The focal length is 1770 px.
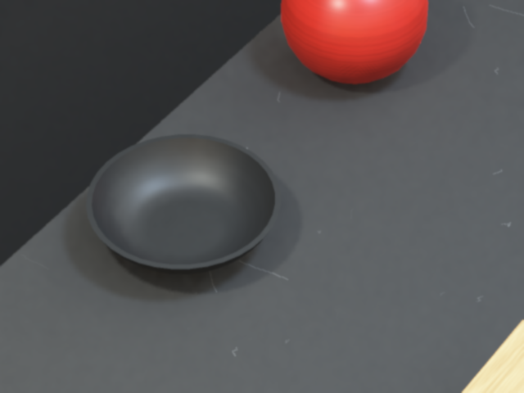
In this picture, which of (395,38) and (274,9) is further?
(274,9)

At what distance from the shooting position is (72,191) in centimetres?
123.8

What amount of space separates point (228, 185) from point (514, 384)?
219mm

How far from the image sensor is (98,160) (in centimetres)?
125.1

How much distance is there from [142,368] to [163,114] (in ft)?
1.495

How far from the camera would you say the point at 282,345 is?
2.890 ft

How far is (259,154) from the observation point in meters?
0.984

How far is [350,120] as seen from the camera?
1.004m

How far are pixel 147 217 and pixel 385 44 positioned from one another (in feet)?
0.543

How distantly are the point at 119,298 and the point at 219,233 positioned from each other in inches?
2.61

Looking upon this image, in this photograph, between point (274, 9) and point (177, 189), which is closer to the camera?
point (177, 189)

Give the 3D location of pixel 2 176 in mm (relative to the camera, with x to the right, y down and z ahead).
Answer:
(-170, -13, 1155)

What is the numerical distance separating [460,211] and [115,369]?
8.29 inches

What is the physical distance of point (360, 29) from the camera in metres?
0.974

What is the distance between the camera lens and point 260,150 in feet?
3.236

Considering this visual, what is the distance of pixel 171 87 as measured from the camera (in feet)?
4.255

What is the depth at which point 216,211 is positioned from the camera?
945 millimetres

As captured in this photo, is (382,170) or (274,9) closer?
(382,170)

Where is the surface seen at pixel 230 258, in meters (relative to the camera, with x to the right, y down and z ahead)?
(-0.016, 0.031, 0.891)

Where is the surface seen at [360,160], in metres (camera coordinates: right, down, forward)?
(0.055, -0.020, 0.980)

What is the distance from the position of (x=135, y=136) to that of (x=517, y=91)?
35.4 cm
